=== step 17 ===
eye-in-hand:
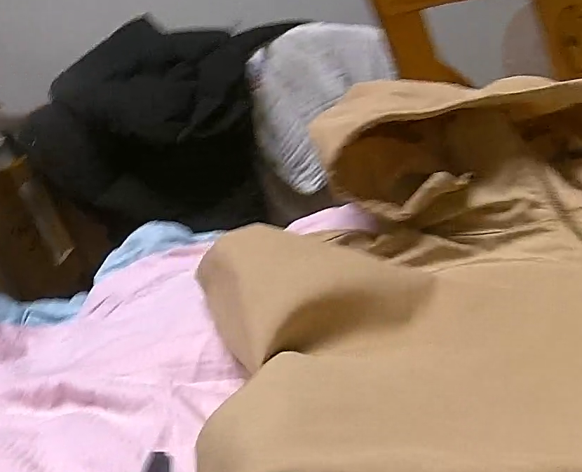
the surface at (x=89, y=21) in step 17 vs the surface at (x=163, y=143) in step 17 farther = The surface at (x=89, y=21) in step 17.
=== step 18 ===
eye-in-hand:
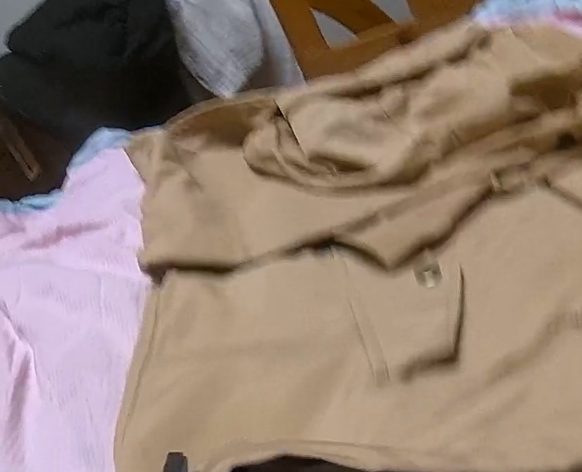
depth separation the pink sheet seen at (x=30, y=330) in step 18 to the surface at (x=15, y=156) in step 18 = 58.5cm.
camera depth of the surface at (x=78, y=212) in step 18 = 48.9cm.
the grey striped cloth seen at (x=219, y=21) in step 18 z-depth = 99.7cm.
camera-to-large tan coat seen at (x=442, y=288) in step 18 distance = 25.8cm.
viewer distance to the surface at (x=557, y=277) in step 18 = 24.7cm.
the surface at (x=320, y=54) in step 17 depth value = 86.8cm.
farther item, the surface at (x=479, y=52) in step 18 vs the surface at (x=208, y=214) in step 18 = The surface at (x=479, y=52) in step 18.
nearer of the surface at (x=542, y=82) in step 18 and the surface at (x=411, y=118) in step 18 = The surface at (x=542, y=82) in step 18.
